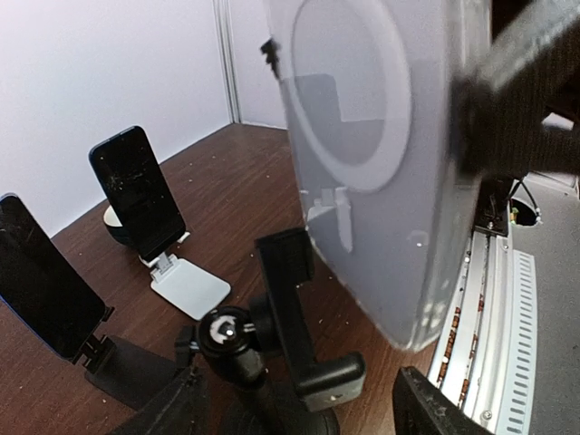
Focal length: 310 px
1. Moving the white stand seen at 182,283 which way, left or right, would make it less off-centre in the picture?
Right
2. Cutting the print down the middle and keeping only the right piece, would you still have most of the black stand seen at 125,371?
No
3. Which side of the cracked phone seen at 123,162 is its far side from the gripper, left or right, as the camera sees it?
Left
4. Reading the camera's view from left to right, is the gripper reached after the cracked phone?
Yes
